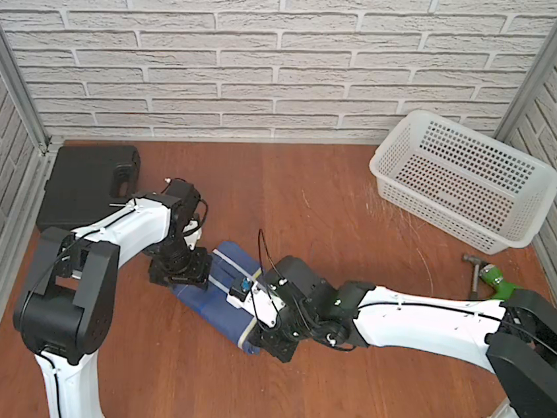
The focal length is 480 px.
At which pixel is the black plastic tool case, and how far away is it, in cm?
(84, 180), 107.1 cm
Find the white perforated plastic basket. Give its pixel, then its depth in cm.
(486, 194), 112.0 cm
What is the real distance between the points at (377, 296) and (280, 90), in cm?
65.6
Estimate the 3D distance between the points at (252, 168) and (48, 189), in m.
0.473
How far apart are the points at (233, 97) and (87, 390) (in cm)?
76.2
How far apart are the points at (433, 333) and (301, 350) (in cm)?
40.3
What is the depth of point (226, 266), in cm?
99.2
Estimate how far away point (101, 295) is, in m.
0.524
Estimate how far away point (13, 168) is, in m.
1.143
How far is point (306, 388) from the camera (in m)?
0.856
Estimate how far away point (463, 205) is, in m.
1.100
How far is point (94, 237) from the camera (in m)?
0.567
